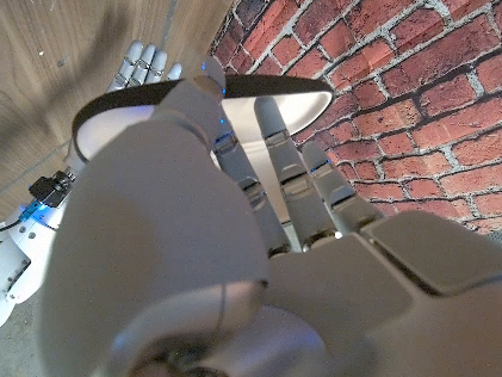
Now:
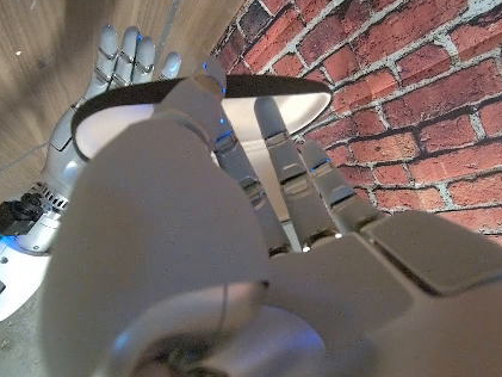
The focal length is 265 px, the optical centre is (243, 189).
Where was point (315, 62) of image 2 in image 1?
[312, 41]
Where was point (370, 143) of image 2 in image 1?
[372, 115]
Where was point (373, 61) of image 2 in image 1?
[368, 32]
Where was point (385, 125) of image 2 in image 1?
[385, 95]
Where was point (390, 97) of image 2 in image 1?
[387, 66]
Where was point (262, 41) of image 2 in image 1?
[259, 26]
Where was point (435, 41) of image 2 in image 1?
[426, 4]
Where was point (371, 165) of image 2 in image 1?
[375, 137]
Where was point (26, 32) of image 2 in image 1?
[47, 33]
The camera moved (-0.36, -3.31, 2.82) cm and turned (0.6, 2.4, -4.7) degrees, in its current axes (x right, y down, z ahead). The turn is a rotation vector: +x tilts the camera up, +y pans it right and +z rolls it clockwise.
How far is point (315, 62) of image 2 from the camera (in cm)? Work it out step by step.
Match in image 1: (312, 41)
Lens distortion: small, but non-square pixels can throw off triangulation
Depth by eye ≈ 64.0 cm
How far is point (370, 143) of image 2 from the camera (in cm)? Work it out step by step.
Match in image 1: (372, 115)
Lens distortion: small, but non-square pixels can throw off triangulation
Depth by eye ≈ 65.4 cm
